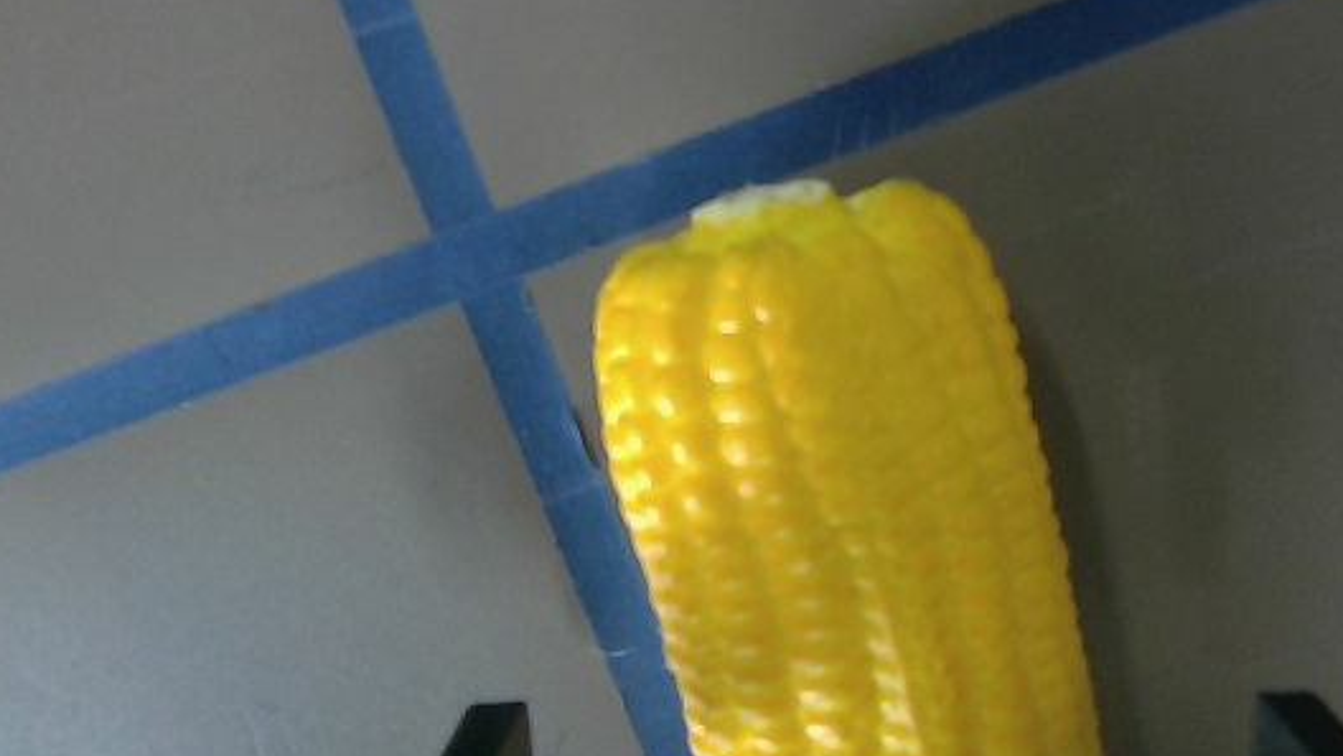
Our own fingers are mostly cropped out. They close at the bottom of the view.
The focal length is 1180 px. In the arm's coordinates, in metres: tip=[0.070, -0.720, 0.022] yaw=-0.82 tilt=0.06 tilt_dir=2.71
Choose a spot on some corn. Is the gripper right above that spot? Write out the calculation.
Corn: at (825, 462)
Going straight down, the gripper lands at: (881, 724)
Error right in the image ≈ -0.006 m
Error up in the image ≈ 0.045 m
Image right, in the arm's axes = (cos(yaw), sin(yaw)) = (cos(-0.82), sin(-0.82)) = (0.682, -0.731)
Image up, in the arm's axes = (-sin(yaw), cos(yaw)) = (0.731, 0.682)
Move = error right · image right + error up · image up = -0.006 · (0.682, -0.731) + 0.045 · (0.731, 0.682) = (0.029, 0.035) m
New position = tip + move = (0.070, -0.720) + (0.029, 0.035) = (0.099, -0.685) m
Distance to move = √(0.029² + 0.035²) = 0.045 m
Lined up (within 0.02 m)? 0.045 ≥ 0.02, so no
